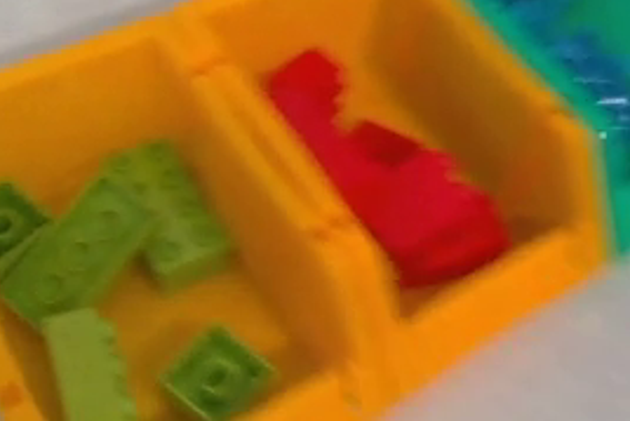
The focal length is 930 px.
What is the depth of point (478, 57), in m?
0.412
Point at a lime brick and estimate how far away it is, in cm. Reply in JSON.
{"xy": [78, 255], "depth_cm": 36.4}
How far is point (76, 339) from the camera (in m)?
0.336
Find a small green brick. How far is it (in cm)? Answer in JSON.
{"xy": [219, 377], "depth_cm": 35.4}
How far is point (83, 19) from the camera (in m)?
0.470
